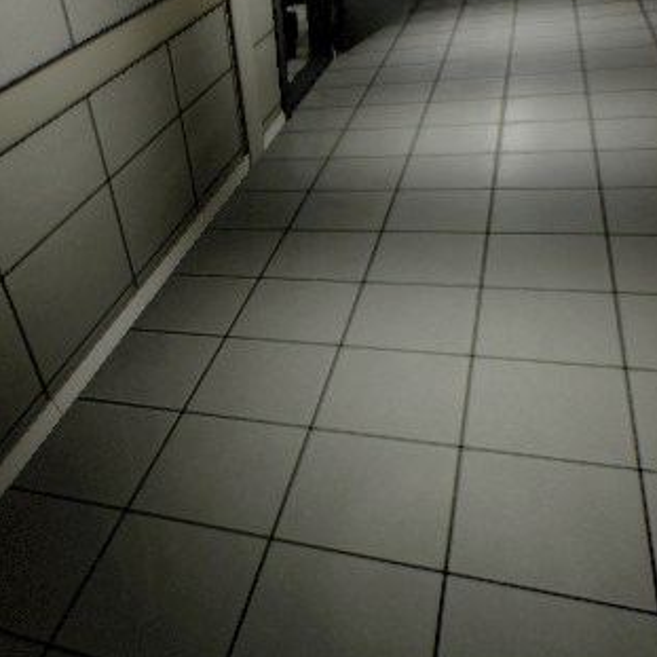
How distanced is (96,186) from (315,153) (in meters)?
2.15

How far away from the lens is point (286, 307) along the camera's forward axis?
3087mm

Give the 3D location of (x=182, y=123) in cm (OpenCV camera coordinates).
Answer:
(-78, -106, 350)

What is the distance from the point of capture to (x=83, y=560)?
1.95 metres

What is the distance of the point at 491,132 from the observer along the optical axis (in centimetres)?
461

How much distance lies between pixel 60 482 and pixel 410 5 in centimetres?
726

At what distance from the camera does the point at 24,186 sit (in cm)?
226

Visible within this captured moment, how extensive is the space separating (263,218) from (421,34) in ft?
12.6

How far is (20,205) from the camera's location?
2240 mm

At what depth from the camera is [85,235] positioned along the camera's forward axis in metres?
2.66

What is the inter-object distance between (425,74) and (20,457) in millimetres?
4658

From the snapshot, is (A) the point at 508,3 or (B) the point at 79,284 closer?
(B) the point at 79,284

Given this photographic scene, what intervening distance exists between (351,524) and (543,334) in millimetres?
1189

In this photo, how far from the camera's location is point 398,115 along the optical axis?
506 centimetres

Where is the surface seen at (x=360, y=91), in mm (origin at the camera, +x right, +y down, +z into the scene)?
(186, -1847, 5611)

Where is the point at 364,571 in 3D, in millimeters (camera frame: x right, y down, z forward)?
(87, 690, 1923)

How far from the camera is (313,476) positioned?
2.23 meters

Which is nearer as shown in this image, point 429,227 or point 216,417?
point 216,417

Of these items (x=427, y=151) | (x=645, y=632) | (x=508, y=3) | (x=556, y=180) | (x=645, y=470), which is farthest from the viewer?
(x=508, y=3)

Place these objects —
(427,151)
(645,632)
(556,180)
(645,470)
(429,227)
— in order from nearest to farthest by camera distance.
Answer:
1. (645,632)
2. (645,470)
3. (429,227)
4. (556,180)
5. (427,151)

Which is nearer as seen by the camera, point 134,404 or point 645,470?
point 645,470

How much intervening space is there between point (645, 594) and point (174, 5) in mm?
2992

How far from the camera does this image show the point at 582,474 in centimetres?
221
